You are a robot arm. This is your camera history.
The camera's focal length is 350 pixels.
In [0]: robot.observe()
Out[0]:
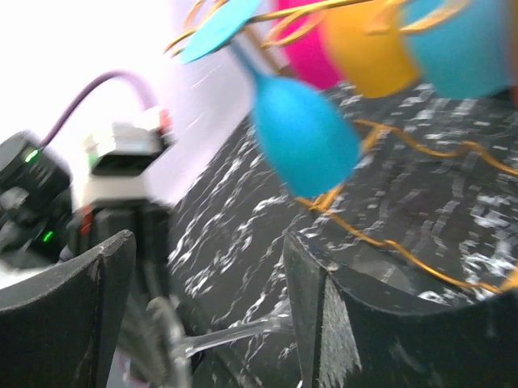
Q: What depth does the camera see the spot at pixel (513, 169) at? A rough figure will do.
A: Around 43 cm.
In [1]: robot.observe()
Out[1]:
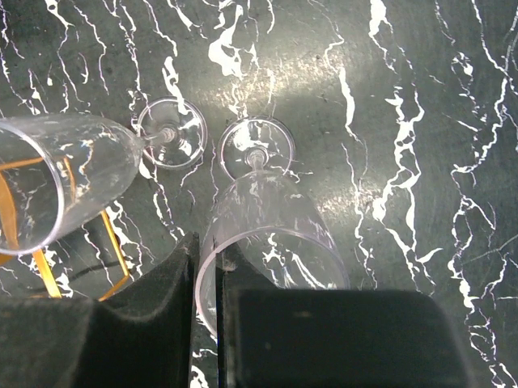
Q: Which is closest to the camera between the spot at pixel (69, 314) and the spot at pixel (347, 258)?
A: The spot at pixel (69, 314).
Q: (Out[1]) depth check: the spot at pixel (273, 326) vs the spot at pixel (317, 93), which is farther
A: The spot at pixel (317, 93), by depth.
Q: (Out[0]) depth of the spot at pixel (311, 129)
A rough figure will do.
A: Depth: 30 cm.
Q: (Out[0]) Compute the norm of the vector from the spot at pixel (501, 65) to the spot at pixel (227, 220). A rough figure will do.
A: Looks like 49 cm.
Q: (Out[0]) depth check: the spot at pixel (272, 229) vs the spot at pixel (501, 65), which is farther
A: The more distant is the spot at pixel (272, 229).
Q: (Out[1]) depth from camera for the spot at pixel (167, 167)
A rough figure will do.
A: Maybe 33 cm.
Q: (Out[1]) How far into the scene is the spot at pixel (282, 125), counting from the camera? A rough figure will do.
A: It's roughly 32 cm from the lens.
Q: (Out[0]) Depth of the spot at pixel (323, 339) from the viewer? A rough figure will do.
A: The camera is 10 cm from the spot at pixel (323, 339).
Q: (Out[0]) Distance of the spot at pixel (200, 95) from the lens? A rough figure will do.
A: 81 cm, roughly.
